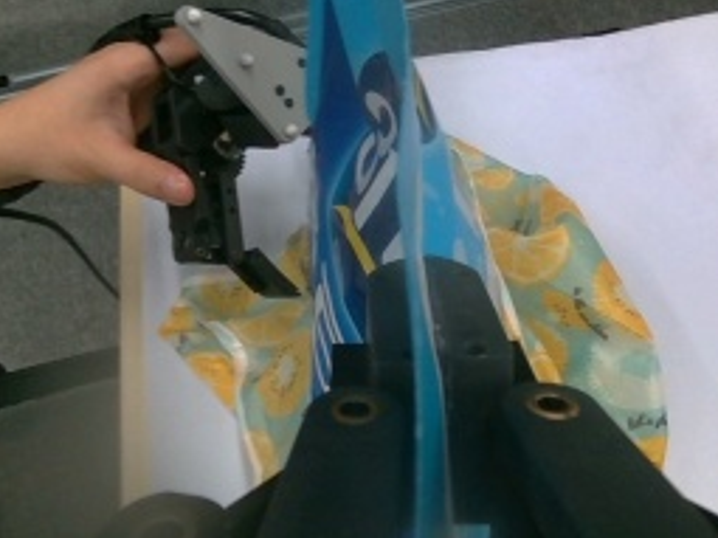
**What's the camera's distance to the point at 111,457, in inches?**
19.5

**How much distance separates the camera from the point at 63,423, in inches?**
20.2

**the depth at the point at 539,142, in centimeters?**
45.7

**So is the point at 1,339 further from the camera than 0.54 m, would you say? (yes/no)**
yes

